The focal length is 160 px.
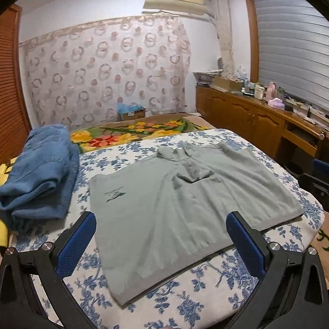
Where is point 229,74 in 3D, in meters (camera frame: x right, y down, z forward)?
(0.782, -1.084, 1.529)

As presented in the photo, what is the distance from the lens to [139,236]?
0.19 metres

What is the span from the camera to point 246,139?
1257mm

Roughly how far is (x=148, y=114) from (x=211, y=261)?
1.81m

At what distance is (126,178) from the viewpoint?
11.34 inches

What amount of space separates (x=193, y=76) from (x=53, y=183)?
1.99 meters

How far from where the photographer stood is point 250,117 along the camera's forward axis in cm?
115.3

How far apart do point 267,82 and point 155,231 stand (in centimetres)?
177.7

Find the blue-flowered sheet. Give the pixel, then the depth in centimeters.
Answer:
(190,291), 12.8 centimeters

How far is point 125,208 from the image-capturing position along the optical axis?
23.0 centimetres

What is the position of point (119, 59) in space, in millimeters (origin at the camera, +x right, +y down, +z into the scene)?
(-478, -1154, 1371)

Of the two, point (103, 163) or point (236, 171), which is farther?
point (103, 163)

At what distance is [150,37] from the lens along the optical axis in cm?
131.2

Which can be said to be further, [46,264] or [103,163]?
[103,163]

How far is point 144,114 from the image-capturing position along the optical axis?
1635 mm

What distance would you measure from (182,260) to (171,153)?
9.44 inches

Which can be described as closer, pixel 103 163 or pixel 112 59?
pixel 103 163

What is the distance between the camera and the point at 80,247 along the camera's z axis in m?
0.07
